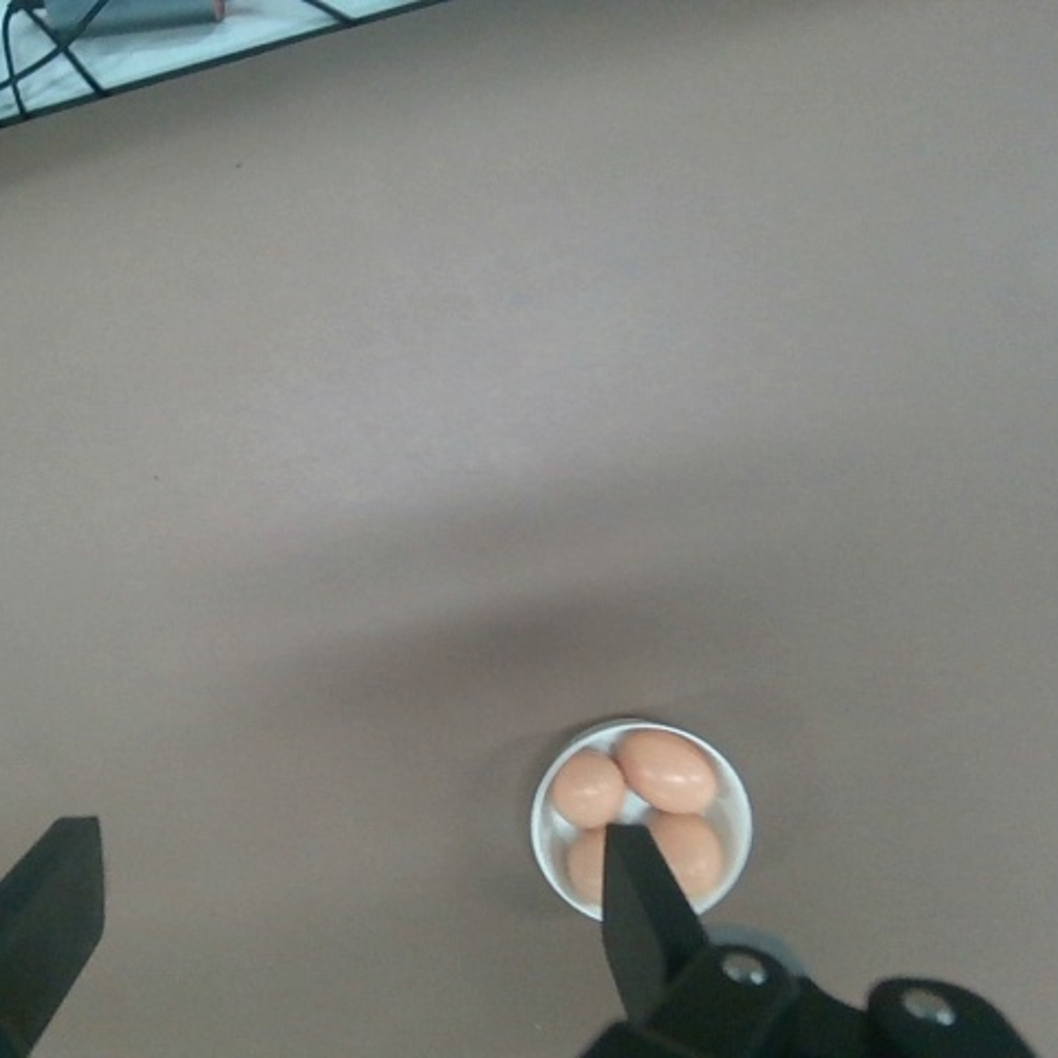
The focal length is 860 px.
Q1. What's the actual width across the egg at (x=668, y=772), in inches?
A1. I'd say 2.2 in.

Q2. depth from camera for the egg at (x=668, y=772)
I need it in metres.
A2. I'd say 0.472 m.

